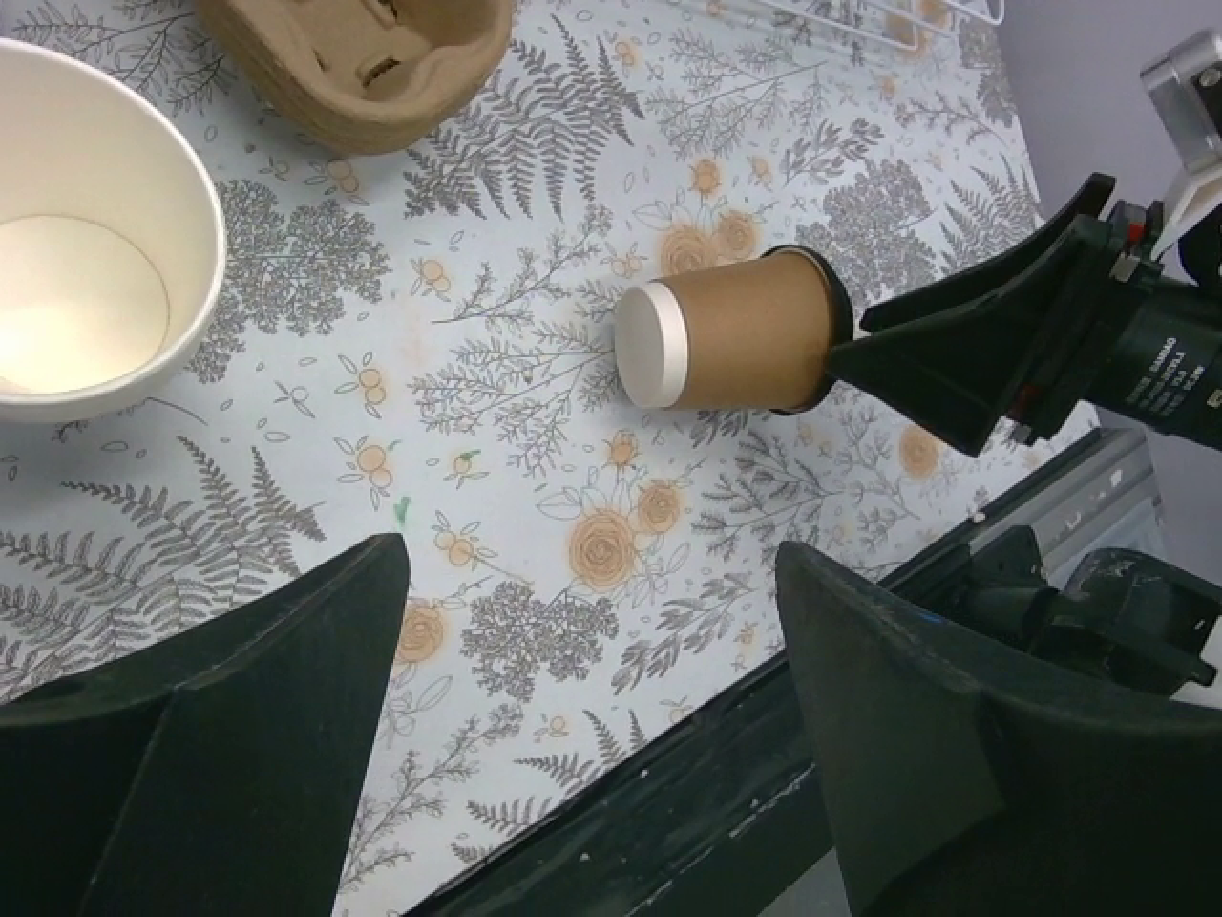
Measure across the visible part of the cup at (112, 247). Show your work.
True size ≈ 8.3 cm
Endpoints: (112, 79), (112, 409)
Size in the image = 409 - 79 = 330 px
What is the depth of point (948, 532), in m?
0.534
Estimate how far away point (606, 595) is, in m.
0.397
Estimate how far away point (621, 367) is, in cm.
39.3
